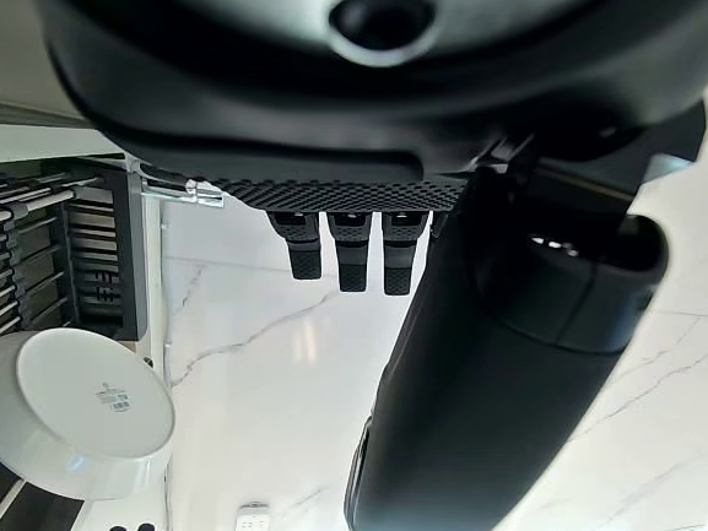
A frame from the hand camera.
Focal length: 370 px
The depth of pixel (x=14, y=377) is 0.304 meters.
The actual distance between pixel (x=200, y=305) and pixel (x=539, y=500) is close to 0.953 meters.
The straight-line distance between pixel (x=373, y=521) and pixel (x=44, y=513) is 0.417 meters.
